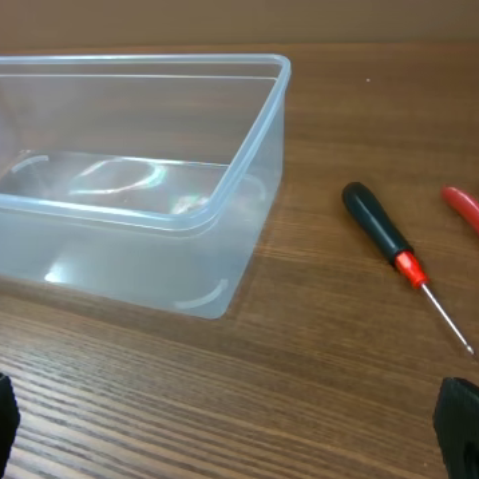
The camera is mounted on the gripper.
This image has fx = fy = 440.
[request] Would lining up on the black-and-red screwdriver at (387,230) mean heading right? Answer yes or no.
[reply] Yes.
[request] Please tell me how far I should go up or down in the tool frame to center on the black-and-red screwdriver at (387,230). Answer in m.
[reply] down by 0.044
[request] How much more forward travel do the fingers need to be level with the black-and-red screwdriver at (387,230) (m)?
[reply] 0.196
